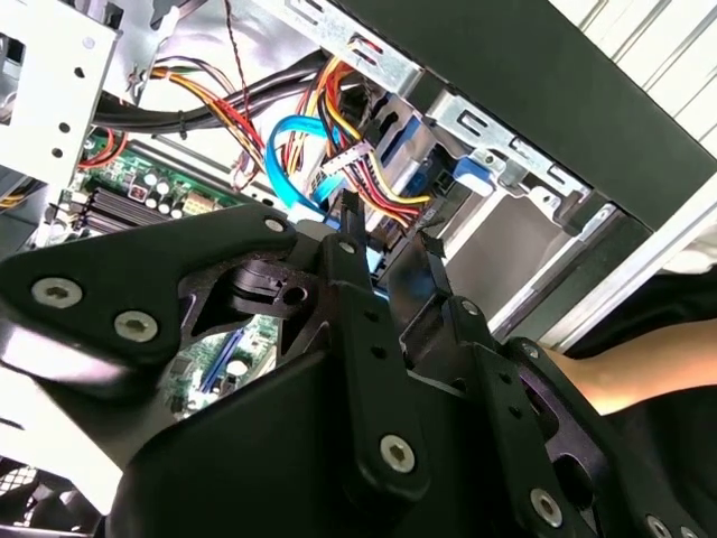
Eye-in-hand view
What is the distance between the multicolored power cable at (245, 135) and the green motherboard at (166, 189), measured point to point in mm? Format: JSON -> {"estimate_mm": 105}
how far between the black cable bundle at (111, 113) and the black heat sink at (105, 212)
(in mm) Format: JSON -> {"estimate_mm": 125}
